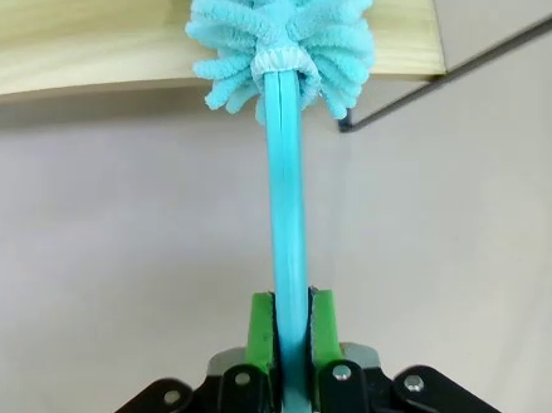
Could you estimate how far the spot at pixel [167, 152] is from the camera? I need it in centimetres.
The camera is 35.0 centimetres from the spot at pixel [167, 152].
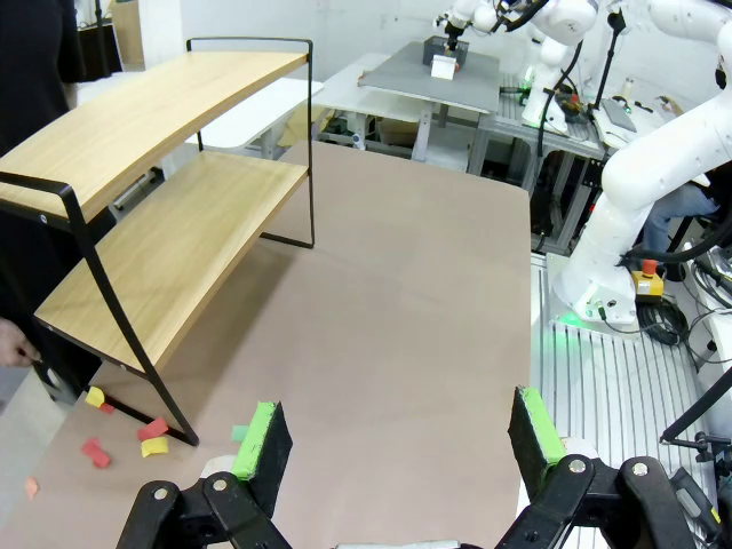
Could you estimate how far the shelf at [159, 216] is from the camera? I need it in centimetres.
The camera is 51.0 centimetres from the shelf at [159, 216].
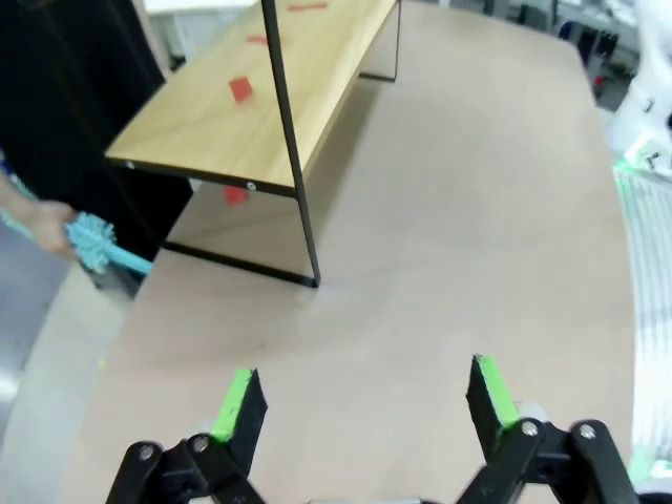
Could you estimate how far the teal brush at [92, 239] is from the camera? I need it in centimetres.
The camera is 56.3 centimetres from the teal brush at [92, 239].
